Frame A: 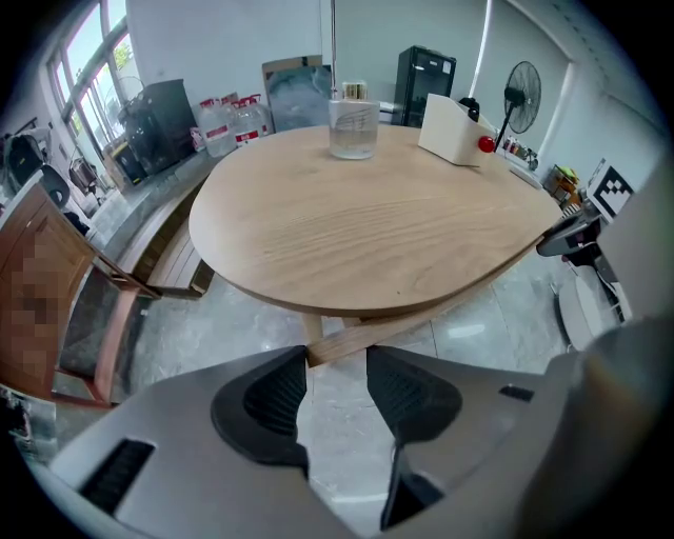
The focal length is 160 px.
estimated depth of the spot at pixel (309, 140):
261 millimeters
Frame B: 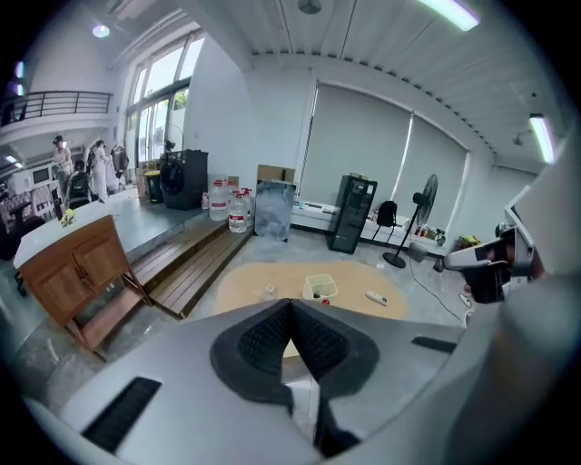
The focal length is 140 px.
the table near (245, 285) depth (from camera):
631 millimeters
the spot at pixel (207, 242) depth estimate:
1451 millimeters
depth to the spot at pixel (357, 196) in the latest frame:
1637 millimeters
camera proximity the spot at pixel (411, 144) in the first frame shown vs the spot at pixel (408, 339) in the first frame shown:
the spot at pixel (411, 144) in the first frame shown
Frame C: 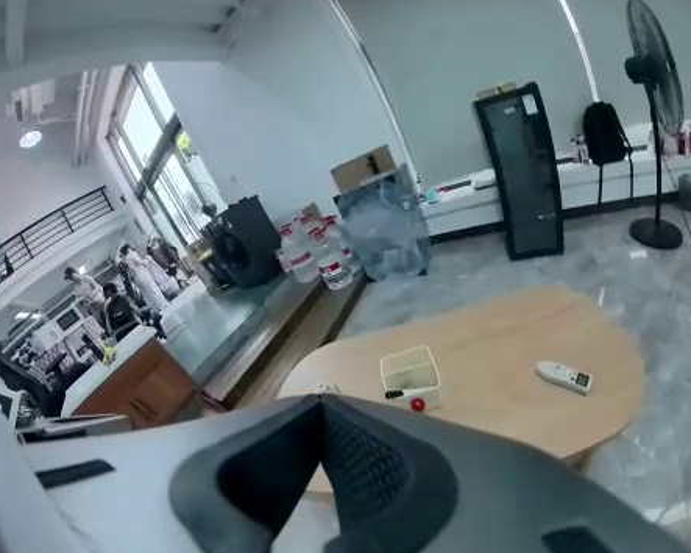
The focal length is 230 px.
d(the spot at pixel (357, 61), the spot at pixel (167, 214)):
4866 millimeters
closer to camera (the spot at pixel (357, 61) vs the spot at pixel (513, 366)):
the spot at pixel (513, 366)
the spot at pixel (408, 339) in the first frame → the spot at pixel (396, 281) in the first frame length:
507 millimeters
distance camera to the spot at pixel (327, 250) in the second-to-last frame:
1986 millimeters
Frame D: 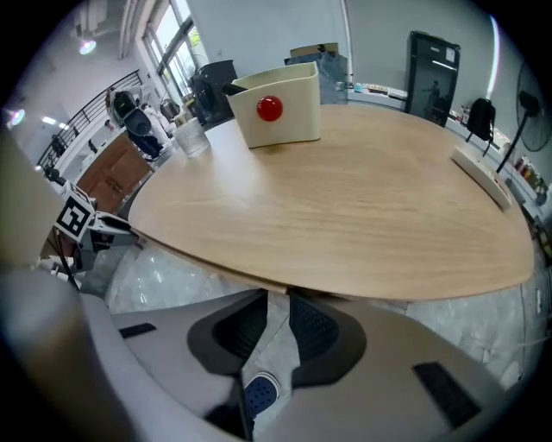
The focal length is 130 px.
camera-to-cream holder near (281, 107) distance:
118 millimeters
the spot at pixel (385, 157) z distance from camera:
115 millimeters
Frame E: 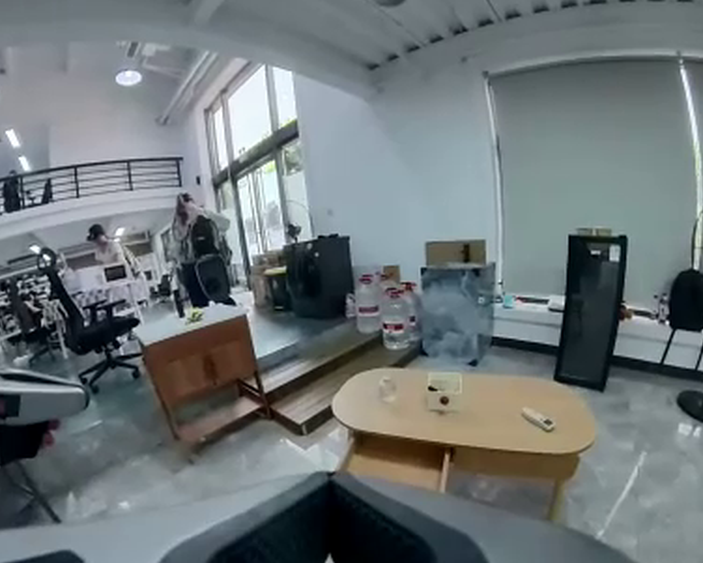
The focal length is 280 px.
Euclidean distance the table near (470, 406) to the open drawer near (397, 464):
358 millimeters
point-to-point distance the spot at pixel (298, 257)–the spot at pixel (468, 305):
1833 millimeters
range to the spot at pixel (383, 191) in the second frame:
2182 millimeters
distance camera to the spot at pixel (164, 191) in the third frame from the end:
3941 millimeters
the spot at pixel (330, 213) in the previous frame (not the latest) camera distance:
92 millimeters
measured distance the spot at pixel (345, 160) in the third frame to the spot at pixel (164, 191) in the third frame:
4233 millimeters
